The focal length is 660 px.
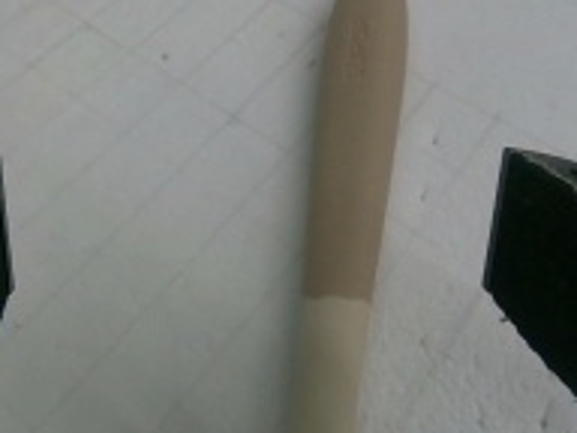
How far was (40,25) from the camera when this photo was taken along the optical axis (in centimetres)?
19.5

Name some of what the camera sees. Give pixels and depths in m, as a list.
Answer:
- wooden utensil handle [356,178]: 0.173 m

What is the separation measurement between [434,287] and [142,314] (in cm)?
7.1

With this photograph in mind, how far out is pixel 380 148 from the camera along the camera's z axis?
0.180 metres

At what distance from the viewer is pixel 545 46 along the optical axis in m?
0.218

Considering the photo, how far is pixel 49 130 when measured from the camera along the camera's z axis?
176 millimetres

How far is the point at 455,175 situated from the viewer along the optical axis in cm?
18.7

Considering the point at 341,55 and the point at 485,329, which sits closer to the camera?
the point at 485,329

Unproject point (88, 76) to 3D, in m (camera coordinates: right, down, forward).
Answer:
(-0.060, -0.042, 0.188)

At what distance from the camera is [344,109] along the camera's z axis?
183 millimetres

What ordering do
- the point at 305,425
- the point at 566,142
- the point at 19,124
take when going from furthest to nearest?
the point at 566,142 → the point at 19,124 → the point at 305,425

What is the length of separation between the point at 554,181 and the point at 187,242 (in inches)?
3.86

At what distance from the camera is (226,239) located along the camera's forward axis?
167 mm

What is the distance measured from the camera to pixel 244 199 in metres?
0.174

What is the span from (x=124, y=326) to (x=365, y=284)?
58 mm

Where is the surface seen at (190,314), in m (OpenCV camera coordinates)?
(-0.024, 0.023, 0.156)

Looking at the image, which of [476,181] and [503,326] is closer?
[503,326]
